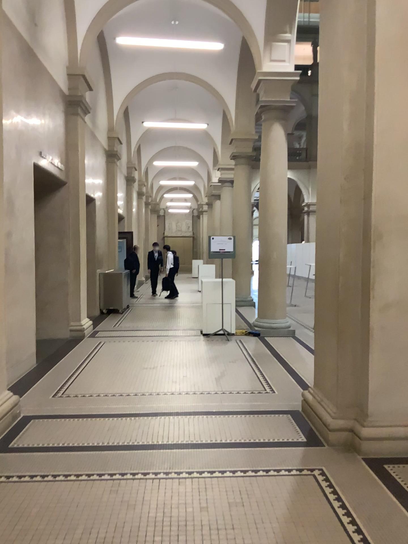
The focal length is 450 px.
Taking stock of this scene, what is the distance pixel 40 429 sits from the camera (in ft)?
12.7

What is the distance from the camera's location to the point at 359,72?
3531 millimetres

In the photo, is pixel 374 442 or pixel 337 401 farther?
pixel 337 401

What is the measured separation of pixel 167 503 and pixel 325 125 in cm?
301

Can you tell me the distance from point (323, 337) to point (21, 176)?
314 cm

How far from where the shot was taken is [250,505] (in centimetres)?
275

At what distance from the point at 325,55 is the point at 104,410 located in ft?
12.2

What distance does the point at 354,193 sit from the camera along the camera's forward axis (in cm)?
357

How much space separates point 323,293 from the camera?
12.3ft

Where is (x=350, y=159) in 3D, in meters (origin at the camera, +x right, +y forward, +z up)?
(1.18, 3.62, 0.85)

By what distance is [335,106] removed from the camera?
3.63 meters

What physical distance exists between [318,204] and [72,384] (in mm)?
3247

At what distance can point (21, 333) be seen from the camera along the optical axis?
14.8ft

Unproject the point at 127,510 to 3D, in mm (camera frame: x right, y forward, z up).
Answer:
(-453, 2705, -1462)

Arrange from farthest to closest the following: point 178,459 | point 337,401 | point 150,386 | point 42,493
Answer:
point 150,386
point 337,401
point 178,459
point 42,493

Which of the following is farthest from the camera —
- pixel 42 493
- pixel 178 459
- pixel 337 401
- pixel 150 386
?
pixel 150 386

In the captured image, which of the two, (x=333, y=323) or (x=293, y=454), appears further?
(x=333, y=323)

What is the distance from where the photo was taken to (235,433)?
3.83m

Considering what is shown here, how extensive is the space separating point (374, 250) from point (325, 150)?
2.97 feet

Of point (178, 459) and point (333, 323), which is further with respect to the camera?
point (333, 323)

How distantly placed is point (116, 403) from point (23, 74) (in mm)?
3347

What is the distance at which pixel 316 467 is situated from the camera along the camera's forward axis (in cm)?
321

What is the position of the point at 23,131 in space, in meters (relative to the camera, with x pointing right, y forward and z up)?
(-1.73, 4.34, 1.29)
